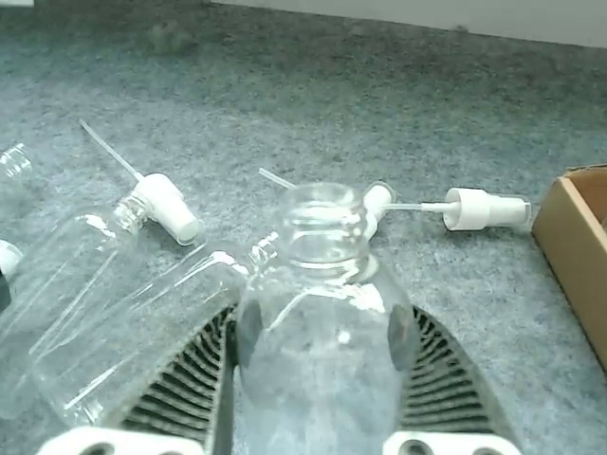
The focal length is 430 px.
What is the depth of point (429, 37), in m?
0.373
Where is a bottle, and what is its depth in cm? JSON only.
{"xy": [348, 332], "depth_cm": 10.1}
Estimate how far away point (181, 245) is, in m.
0.237
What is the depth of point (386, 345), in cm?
10.2
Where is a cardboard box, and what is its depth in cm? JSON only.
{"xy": [570, 234], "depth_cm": 20.4}
